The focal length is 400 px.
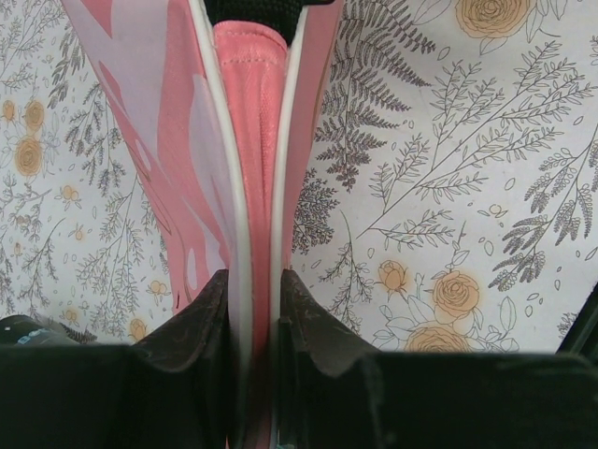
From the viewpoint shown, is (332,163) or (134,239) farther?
(134,239)

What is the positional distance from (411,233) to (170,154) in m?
0.174

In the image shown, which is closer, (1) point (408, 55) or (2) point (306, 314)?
(2) point (306, 314)

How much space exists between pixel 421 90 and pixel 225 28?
20.0cm

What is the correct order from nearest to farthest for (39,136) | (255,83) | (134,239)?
1. (255,83)
2. (134,239)
3. (39,136)

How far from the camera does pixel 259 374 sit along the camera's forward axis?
3.72 inches

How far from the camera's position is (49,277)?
1.221ft

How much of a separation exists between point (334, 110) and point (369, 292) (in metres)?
0.126

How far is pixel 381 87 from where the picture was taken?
0.884 feet

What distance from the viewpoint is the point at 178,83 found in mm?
113

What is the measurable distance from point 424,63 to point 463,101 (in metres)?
0.035

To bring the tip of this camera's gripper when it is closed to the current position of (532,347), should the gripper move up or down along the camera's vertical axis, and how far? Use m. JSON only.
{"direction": "down", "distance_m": 0.052}

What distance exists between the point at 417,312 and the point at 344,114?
14.0 centimetres

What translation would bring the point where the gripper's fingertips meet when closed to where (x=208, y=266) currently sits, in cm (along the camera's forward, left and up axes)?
(1.8, 2.3, 0.3)

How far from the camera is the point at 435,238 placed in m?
0.262

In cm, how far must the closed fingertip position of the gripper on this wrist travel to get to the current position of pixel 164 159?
5.8

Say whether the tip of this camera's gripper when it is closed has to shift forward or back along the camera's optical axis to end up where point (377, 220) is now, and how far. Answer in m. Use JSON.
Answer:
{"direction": "forward", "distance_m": 0.124}

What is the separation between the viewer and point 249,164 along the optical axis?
0.090 m

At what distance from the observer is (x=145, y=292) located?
0.335 meters

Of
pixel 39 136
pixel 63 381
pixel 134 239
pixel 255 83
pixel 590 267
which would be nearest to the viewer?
pixel 63 381

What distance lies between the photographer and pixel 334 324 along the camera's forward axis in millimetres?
96

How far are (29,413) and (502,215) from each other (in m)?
0.263

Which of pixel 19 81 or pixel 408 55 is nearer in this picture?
pixel 408 55

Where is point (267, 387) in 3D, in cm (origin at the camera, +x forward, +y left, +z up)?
(9.7, 0.8, -4.0)

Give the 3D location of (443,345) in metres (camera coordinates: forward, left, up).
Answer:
(0.262, -0.091, -0.077)

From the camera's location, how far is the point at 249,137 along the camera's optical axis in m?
0.091

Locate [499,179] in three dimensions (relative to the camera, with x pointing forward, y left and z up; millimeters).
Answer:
(250, -119, 27)
